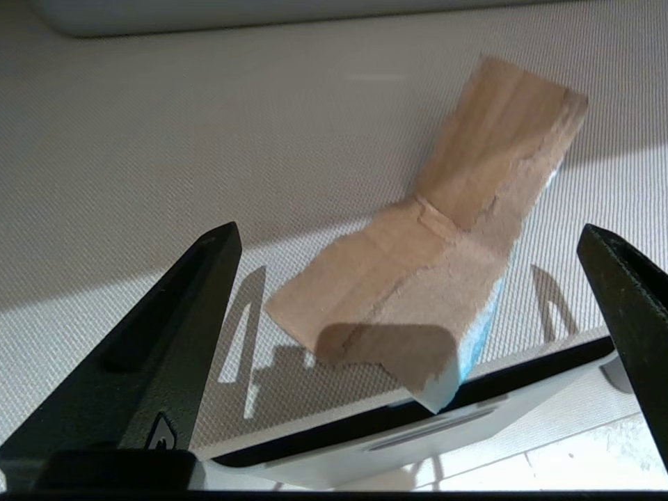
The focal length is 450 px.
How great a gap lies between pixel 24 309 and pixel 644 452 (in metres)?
0.652

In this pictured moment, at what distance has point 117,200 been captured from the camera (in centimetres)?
21.4

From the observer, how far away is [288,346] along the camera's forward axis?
0.557ft

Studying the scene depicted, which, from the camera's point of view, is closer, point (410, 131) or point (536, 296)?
point (536, 296)

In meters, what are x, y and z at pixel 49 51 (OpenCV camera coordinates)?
(-0.159, -0.112, 0.269)

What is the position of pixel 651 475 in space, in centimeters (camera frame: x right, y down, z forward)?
(38.5, 27.4, 51.5)

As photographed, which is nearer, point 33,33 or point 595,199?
point 595,199

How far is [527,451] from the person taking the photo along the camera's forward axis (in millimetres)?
540

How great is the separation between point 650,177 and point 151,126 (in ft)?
0.807

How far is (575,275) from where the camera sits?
181mm

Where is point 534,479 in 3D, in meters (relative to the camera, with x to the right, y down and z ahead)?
(0.239, 0.274, 0.523)

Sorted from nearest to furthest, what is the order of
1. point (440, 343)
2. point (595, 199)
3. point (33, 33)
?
point (440, 343) < point (595, 199) < point (33, 33)

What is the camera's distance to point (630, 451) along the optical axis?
53.0cm

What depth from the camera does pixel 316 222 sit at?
0.200m

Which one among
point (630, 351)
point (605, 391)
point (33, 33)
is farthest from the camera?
point (605, 391)

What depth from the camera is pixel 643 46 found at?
255 millimetres

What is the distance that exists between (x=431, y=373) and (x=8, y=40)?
29.4cm

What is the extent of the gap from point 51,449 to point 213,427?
0.096 meters

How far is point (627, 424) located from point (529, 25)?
1.713 feet

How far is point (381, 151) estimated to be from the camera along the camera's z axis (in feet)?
0.729

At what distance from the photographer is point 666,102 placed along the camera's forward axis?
23.0cm

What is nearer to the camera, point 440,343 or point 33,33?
point 440,343

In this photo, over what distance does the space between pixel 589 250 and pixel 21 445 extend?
0.126 metres
